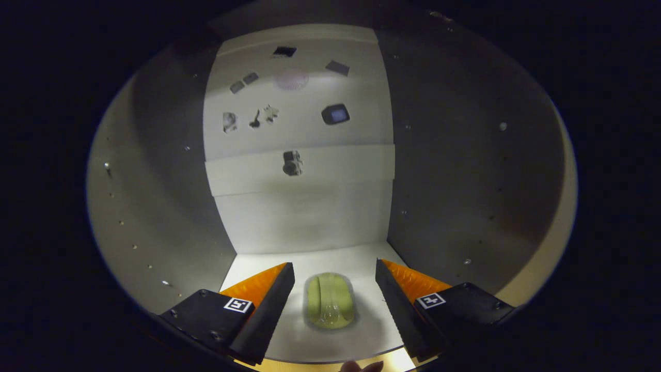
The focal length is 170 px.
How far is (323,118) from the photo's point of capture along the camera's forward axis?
258 millimetres

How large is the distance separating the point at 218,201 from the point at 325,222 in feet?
0.713

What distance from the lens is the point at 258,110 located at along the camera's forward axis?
0.234 m

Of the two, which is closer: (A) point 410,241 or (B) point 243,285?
(B) point 243,285

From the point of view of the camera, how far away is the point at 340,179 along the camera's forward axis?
0.291 m

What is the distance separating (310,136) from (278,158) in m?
0.069

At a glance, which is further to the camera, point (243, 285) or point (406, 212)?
point (406, 212)

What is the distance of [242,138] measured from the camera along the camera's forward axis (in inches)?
9.55

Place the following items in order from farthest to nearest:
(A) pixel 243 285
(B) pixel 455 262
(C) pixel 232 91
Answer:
1. (C) pixel 232 91
2. (B) pixel 455 262
3. (A) pixel 243 285

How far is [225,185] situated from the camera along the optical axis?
0.842ft

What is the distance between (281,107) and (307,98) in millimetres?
48

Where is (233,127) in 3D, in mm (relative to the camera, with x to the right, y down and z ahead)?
(-180, -123, 233)

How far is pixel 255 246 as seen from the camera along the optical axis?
0.308 meters

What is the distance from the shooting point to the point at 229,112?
0.223 meters

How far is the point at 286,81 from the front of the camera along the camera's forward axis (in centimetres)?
22.7

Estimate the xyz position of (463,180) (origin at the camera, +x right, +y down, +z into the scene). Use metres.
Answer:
(0.145, -0.011, 0.145)

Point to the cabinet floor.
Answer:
(310, 263)

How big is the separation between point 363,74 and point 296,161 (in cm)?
23.4
